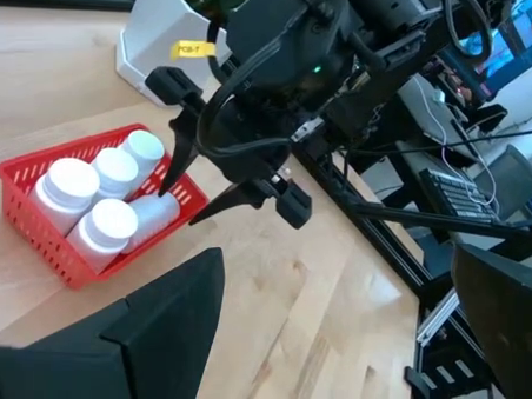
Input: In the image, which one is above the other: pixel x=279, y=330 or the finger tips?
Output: the finger tips
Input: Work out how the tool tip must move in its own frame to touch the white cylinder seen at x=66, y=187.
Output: left by 18.8 centimetres, down by 4.0 centimetres and forward by 17.2 centimetres
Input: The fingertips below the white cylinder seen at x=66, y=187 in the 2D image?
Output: yep
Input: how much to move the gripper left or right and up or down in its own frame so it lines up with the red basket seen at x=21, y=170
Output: left by 22.5 centimetres and down by 2.8 centimetres
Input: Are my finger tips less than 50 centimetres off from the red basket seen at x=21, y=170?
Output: yep
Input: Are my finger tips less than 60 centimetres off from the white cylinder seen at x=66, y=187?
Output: yep
